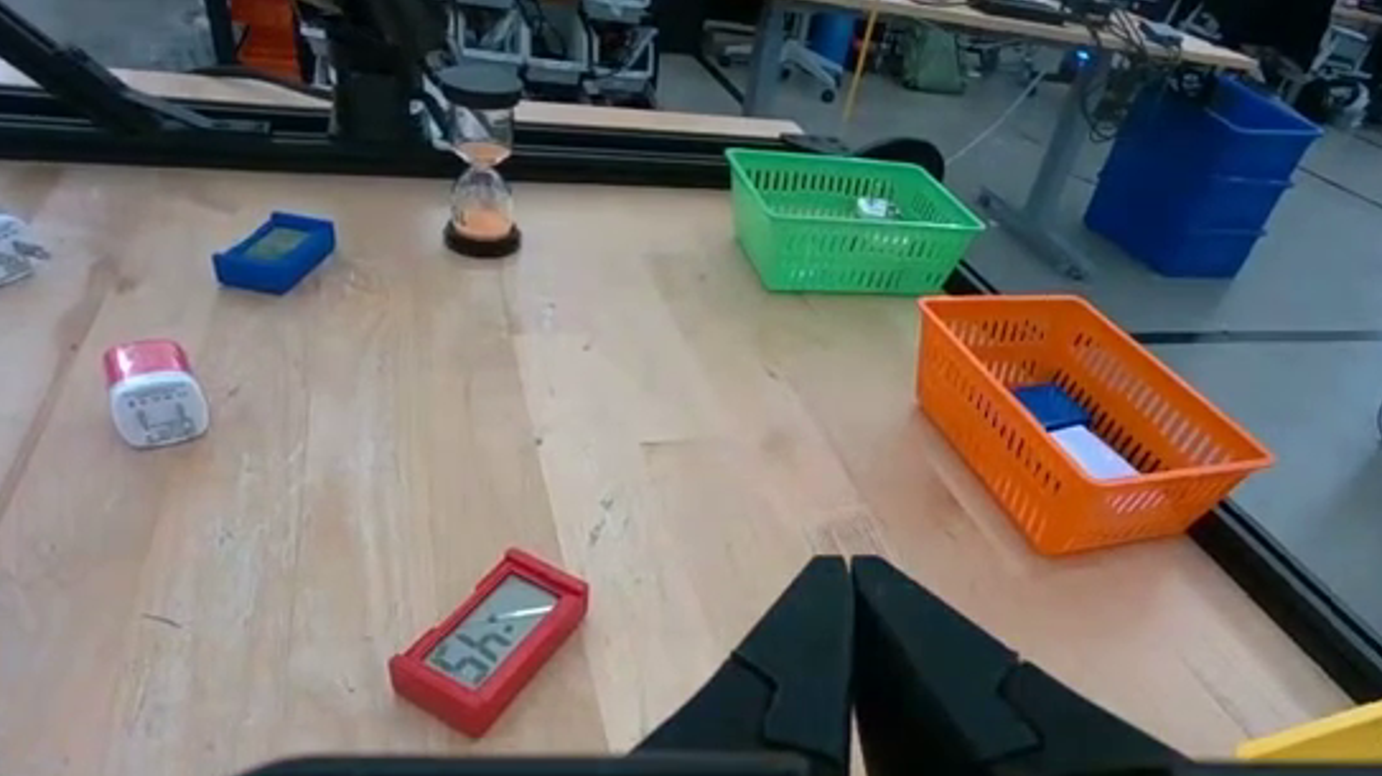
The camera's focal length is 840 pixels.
Pushed sideways the long way to the frame's border, which border does the red timer seen at (482,655) hit, left or right?
Answer:
right
Which of the red timer seen at (482,655) or the orange tray seen at (1006,342) would leave less free room in a box after being packed?
Answer:
the orange tray
